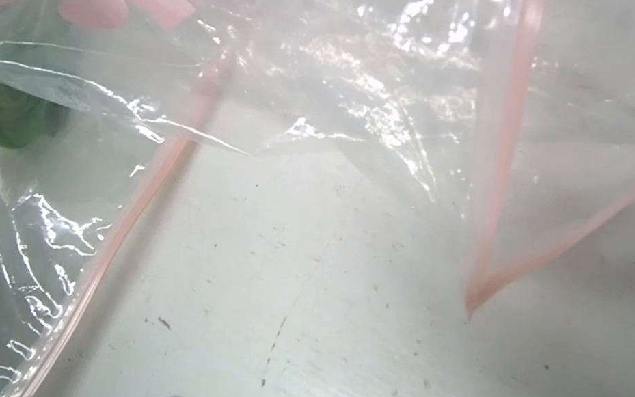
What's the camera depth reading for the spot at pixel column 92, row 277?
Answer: The spot at pixel column 92, row 277 sits about 26.8 cm away.
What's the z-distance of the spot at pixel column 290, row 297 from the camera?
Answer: Somewhere near 19.5 cm.
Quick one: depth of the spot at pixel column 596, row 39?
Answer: About 13.7 cm.
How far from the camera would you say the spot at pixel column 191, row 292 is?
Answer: It's roughly 23.1 cm from the lens.
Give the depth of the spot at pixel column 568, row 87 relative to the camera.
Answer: About 14.0 cm from the camera.
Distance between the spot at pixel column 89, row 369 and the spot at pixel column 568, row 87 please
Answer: The distance is about 26.1 cm.
